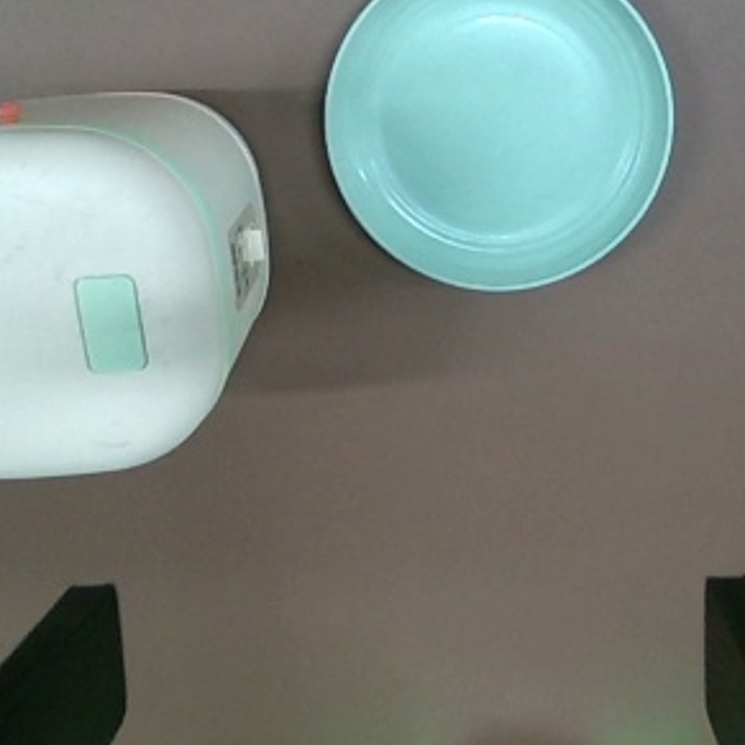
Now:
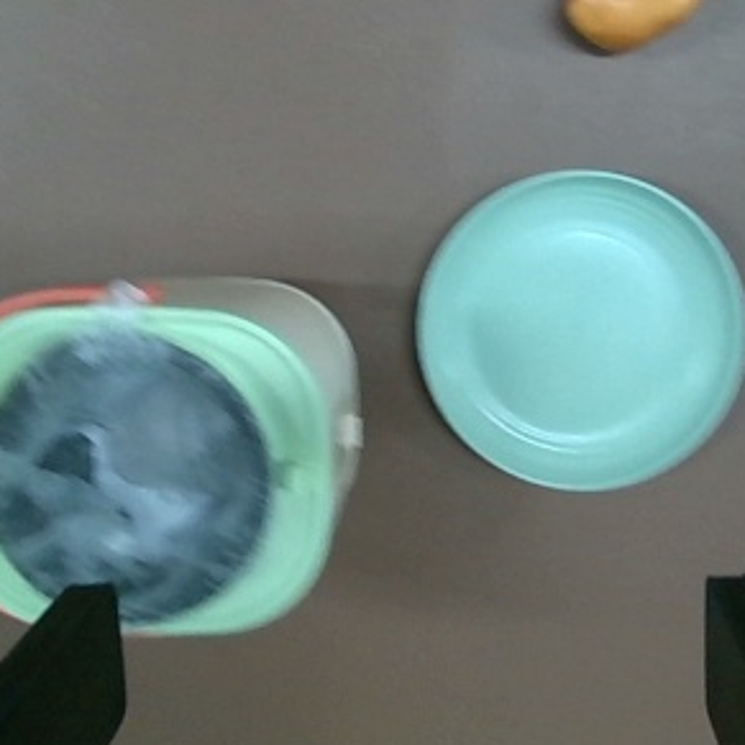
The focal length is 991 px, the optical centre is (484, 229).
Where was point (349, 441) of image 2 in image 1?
[254, 256]
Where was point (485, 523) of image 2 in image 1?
[414, 330]
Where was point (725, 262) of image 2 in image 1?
[650, 40]
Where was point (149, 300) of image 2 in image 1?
[6, 121]
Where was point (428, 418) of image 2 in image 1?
[344, 225]
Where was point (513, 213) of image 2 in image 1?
[416, 0]
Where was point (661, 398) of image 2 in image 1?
[589, 190]
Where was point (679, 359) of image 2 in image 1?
[606, 148]
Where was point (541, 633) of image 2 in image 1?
[480, 433]
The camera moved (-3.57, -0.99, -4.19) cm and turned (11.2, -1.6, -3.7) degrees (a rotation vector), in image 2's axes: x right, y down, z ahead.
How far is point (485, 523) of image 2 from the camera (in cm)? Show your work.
Match in image 1: (414, 330)
Lens distortion: small
With the camera's turn undone = (414, 330) rotated by (-11.2, 1.6, 3.7) degrees = (427, 528)
Disparity in x = 427 - 485 = -58 px
Pixels from centre = 427 - 484 = -57 px
Depth = (focal length * move right - pixels from centre * move ahead) / disparity = (991 * (-3.57) - (-57) * (-4.19)) / (-58) = (-3537.87 - 238.83) / (-58) = -3776.7 / (-58) = 65.1 cm
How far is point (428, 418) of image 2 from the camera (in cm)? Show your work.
Match in image 1: (344, 225)
Lens distortion: small
With the camera's turn undone = (344, 225) rotated by (-11.2, 1.6, 3.7) degrees = (364, 412)
Disparity in x = 364 - 428 = -64 px
Pixels from centre = 364 - 484 = -120 px
Depth = (focal length * move right - pixels from centre * move ahead) / disparity = (991 * (-3.57) - (-120) * (-4.19)) / (-64) = (-3537.87 - 502.8) / (-64) = -4040.67 / (-64) = 63.1 cm
